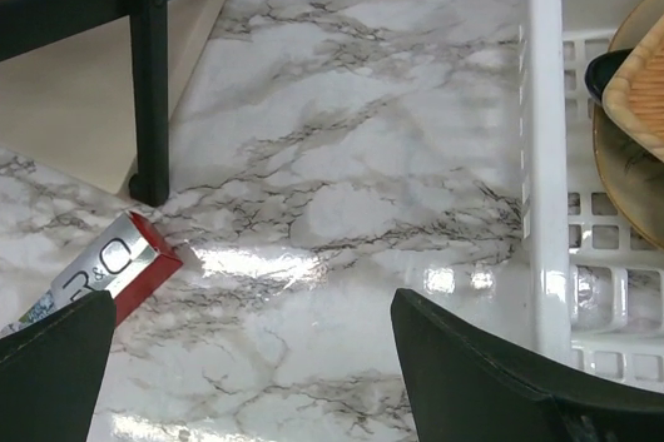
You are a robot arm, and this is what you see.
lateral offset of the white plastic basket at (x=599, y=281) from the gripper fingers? Around 0.215 m right.
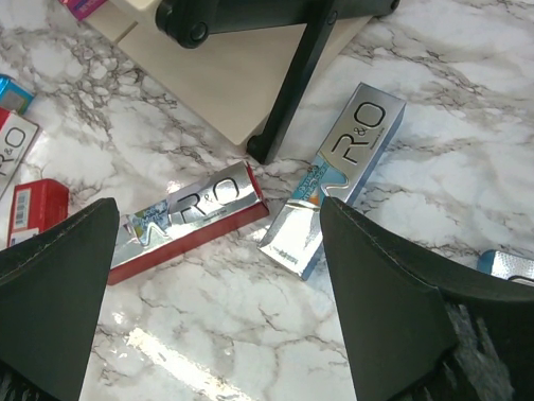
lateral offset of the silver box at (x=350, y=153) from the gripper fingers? Around 0.112 m right.
